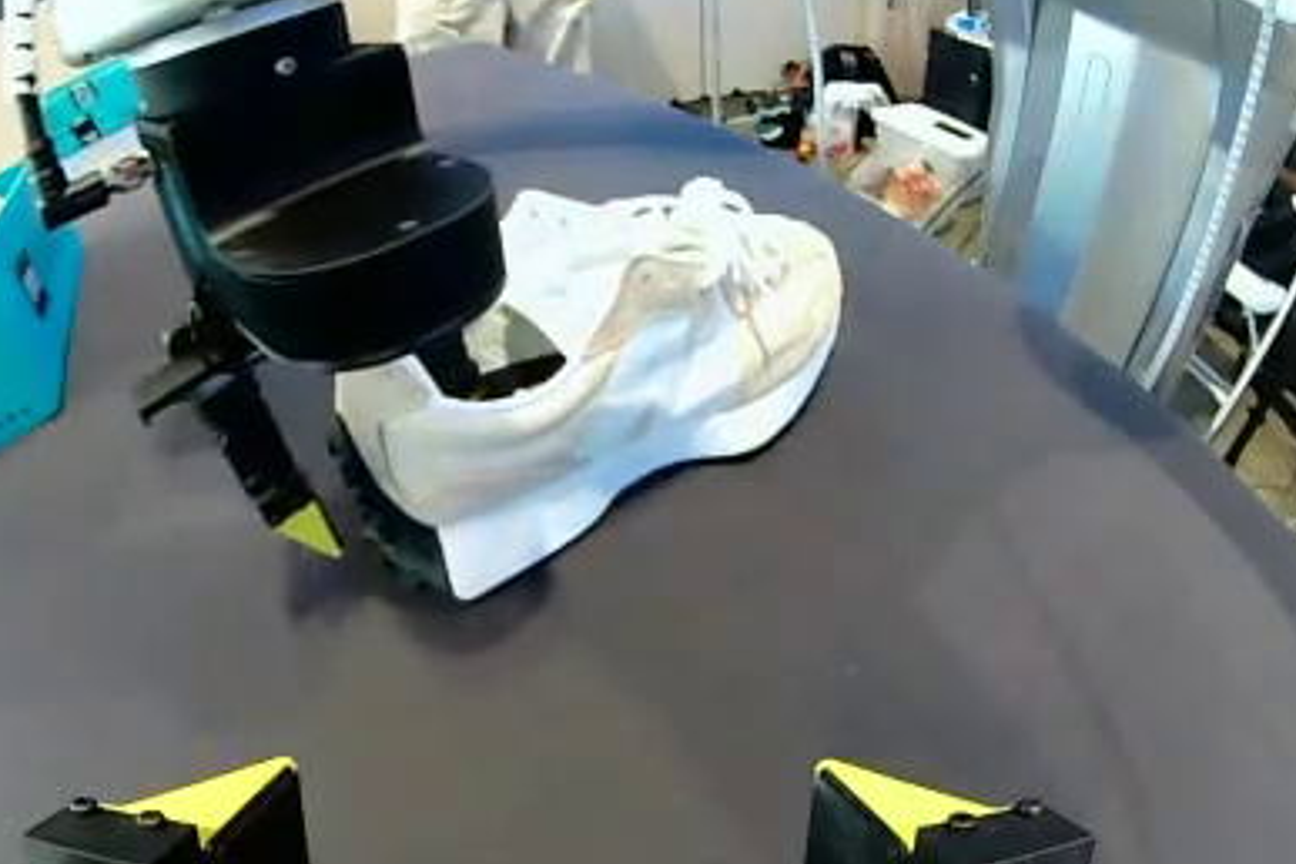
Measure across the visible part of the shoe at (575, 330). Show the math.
True span: about 13.4 cm
Edge pixels: (512, 211), (651, 475)
Apparent span = sqrt((651 - 512)^2 + (475 - 211)^2) = 298 px
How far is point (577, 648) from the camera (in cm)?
28.3
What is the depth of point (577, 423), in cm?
27.0
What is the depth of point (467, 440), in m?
0.255
